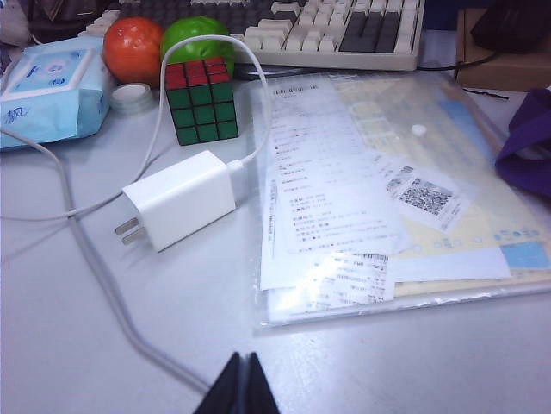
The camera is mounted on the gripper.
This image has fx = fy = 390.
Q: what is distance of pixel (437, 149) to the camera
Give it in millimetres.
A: Estimated at 319 millimetres.
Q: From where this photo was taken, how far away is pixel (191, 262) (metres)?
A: Roughly 0.268 metres from the viewpoint.
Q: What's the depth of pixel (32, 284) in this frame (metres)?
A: Estimated at 0.265 metres.
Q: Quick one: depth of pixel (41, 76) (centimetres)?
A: Estimated at 41.6 centimetres.
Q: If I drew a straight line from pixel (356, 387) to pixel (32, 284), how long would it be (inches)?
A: They're about 8.7 inches apart.
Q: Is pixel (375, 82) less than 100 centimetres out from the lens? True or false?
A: True.
